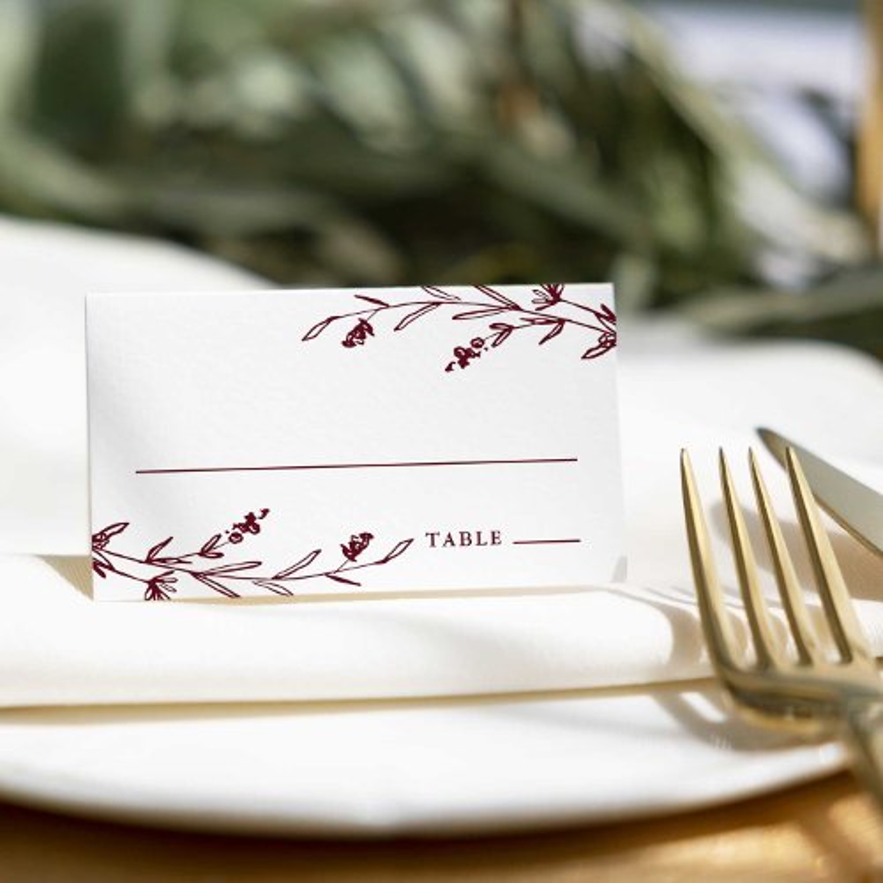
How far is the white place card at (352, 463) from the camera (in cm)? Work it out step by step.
Opposite edges: (89, 449), (619, 436)
True size ≈ 8.8 cm
Size in the image = √((619 − 89)² + (449 − 436)²) = 530 px
Focal length ≈ 2870 px
Depth = focal length × true size ÷ size in the image = 2870 × 8.8 ÷ 530 = 47.7 cm
